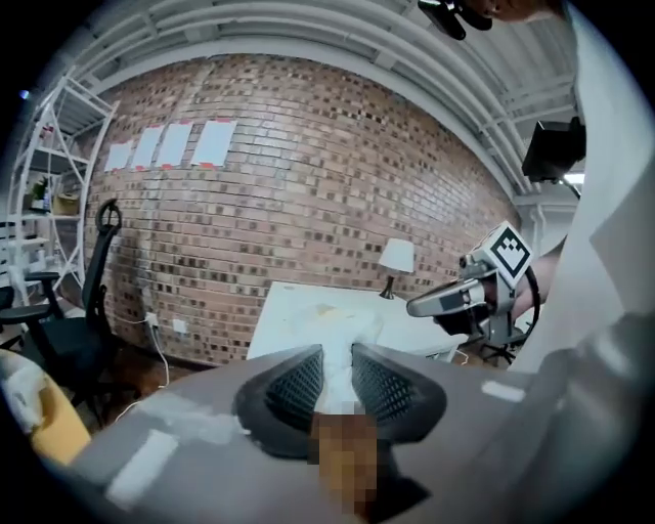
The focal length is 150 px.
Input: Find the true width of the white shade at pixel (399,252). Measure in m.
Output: Just about 0.167 m.
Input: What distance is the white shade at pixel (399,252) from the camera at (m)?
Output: I'd say 0.835 m.
